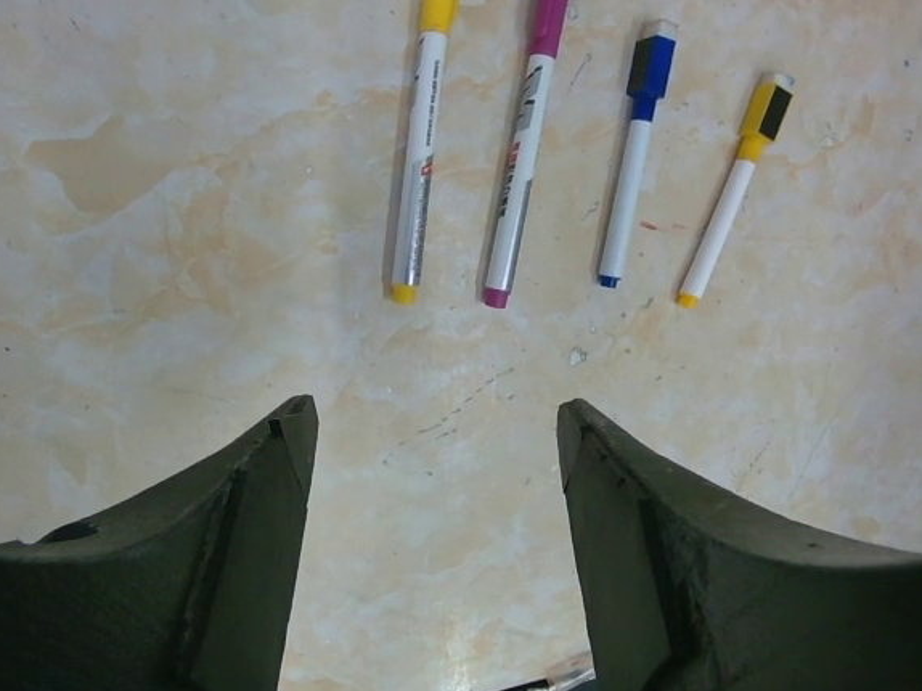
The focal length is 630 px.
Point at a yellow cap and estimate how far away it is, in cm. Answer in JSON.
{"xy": [432, 12], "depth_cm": 22.4}
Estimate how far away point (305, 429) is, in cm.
13.8
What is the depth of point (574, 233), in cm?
27.0
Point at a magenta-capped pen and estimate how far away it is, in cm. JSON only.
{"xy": [518, 166], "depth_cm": 24.6}
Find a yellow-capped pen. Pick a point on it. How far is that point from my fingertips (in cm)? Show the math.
Where the fingertips would meet: pixel (439, 416), depth ≈ 14.9 cm
Yellow-capped pen: pixel (768, 108), depth ≈ 27.8 cm
Forward = object depth - fingertip depth = 27.8 - 14.9 = 12.9 cm
Right of the fingertips ≈ 14.8 cm
Down from the fingertips ≈ -12.1 cm
Straight-line distance = √(forward² + right² + down²) = √(12.9² + 14.8² + (-12.1)²) = 23.1 cm
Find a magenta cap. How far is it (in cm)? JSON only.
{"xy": [546, 37], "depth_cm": 23.9}
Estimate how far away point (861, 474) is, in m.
0.363
